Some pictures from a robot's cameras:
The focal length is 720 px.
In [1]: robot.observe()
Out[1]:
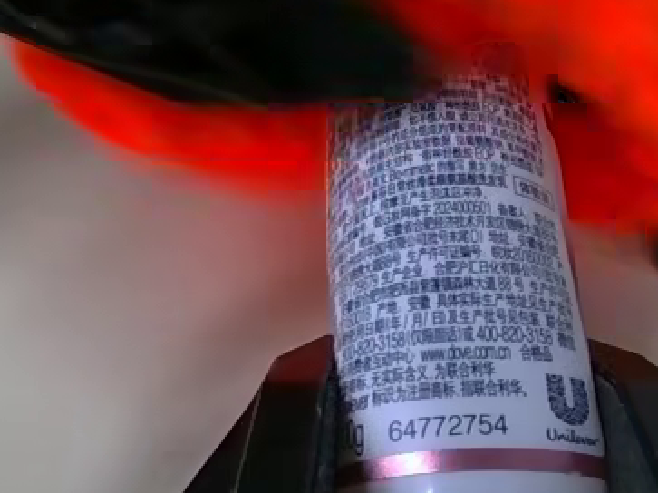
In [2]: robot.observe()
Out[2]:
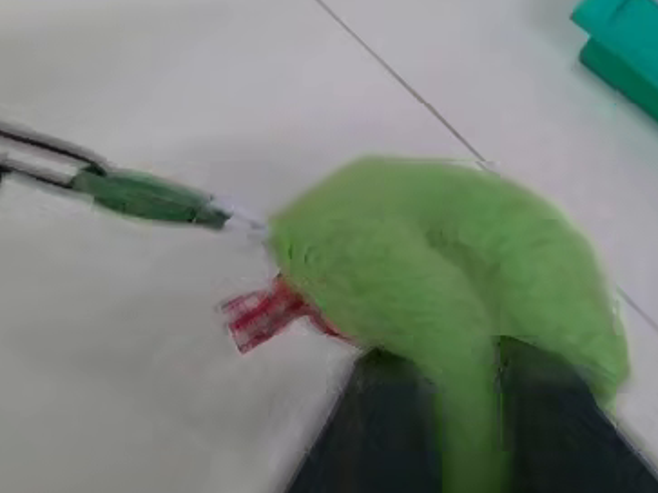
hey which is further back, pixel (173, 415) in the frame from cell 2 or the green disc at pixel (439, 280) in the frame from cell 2 Between pixel (173, 415) in the frame from cell 2 and the green disc at pixel (439, 280) in the frame from cell 2, the one lying at greater depth is pixel (173, 415) in the frame from cell 2.
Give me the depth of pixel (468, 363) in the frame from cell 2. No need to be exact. Measured from the camera, pixel (468, 363) in the frame from cell 2 is 8 cm away.
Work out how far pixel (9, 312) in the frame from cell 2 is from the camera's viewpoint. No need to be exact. The camera sees pixel (9, 312) in the frame from cell 2 at a depth of 18 cm.
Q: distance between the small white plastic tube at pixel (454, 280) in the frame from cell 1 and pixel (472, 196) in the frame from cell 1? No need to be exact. Measured point to point, the small white plastic tube at pixel (454, 280) in the frame from cell 1 and pixel (472, 196) in the frame from cell 1 are 1 cm apart.
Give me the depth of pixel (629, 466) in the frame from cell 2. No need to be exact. The depth of pixel (629, 466) in the frame from cell 2 is 7 cm.
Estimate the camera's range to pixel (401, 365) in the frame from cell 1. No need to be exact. Measured from the camera, pixel (401, 365) in the frame from cell 1 is 7 cm away.
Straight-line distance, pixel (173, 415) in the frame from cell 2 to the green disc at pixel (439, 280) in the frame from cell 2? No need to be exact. Pixel (173, 415) in the frame from cell 2 and the green disc at pixel (439, 280) in the frame from cell 2 sit about 11 cm from each other.
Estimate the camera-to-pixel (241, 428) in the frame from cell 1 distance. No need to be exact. Pixel (241, 428) in the frame from cell 1 is at a depth of 7 cm.
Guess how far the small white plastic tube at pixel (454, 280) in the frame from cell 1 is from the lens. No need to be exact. Relative to the camera, the small white plastic tube at pixel (454, 280) in the frame from cell 1 sits at a depth of 7 cm.
